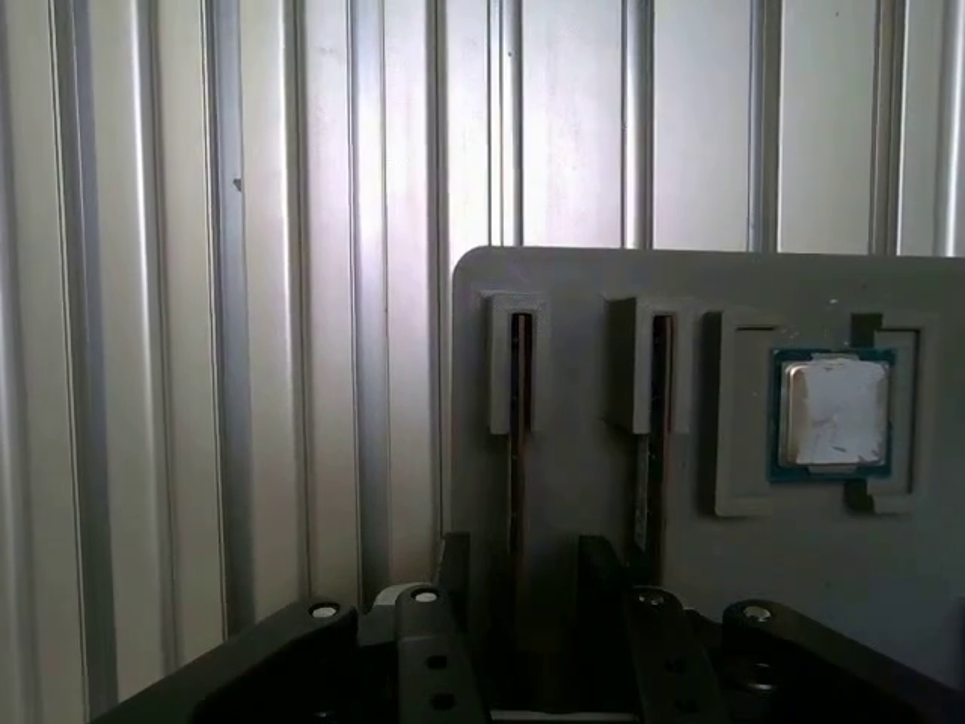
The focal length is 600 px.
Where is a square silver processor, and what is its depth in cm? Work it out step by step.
Position in the image: (833, 392)
Edge pixels: (832, 467), (836, 354)
Apparent size = √((836 − 832)² + (467 − 354)²) = 113 px
Physical size ≈ 3.1 cm
Distance from the camera = focal length × physical size / apparent size = 600 × 3.1 / 113 = 16.5 cm
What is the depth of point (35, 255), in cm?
16.4
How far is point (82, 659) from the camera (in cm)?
17.2
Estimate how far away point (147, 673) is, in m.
0.17
